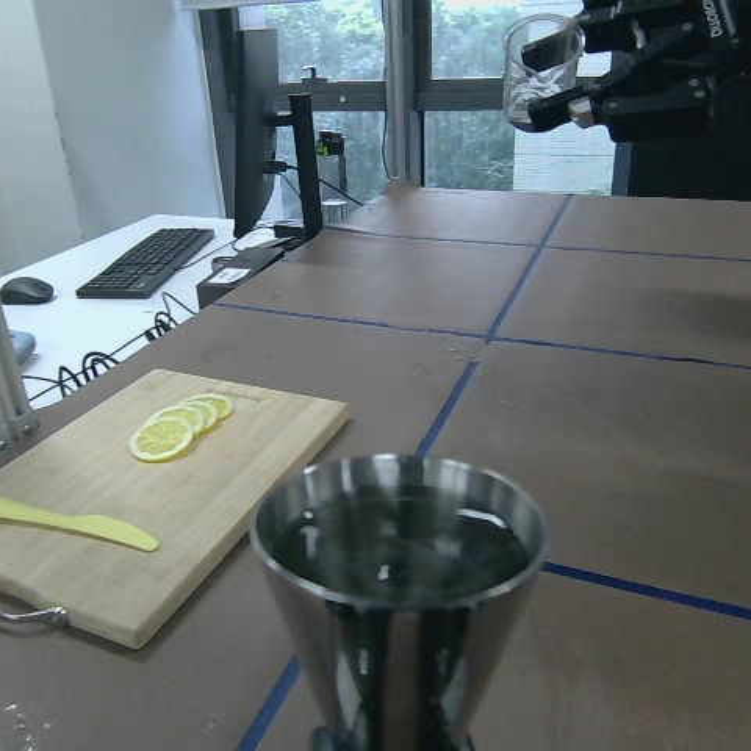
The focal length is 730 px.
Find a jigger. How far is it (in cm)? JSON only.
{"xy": [402, 559], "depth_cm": 17.1}
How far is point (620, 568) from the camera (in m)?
0.52
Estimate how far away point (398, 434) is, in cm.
69.6
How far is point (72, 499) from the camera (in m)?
0.59
